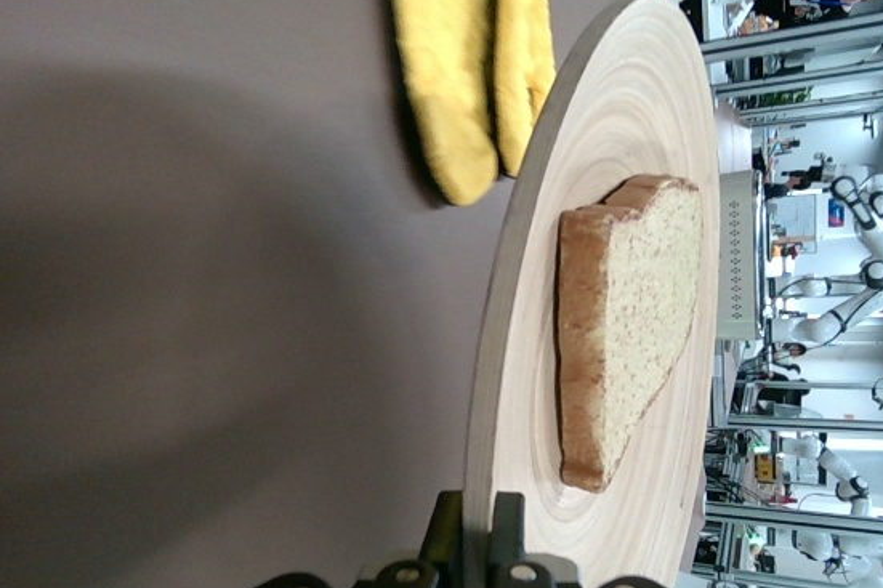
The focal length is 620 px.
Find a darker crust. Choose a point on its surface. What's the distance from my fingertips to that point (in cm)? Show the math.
Where the fingertips would meet: at (478, 552), depth ≈ 16.4 cm
Darker crust: at (580, 359), depth ≈ 23.1 cm
Ahead = object depth − fingertip depth = 23.1 − 16.4 = 6.7 cm
Right of the fingertips ≈ 3.4 cm
Down from the fingertips ≈ -4.7 cm
Straight-line distance = √(ahead² + right² + down²) = √(6.7² + 3.4² + (-4.7)²) = 8.9 cm
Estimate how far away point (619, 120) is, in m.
0.240
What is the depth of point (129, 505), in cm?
21.1
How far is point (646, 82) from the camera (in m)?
0.248
